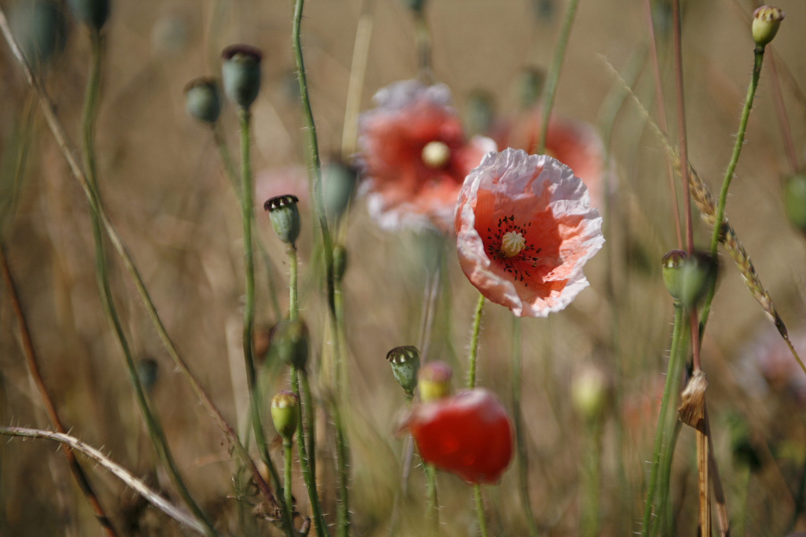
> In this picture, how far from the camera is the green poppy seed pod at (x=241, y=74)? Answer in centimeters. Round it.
23
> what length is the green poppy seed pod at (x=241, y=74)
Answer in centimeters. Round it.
2
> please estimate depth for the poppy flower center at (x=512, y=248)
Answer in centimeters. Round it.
23
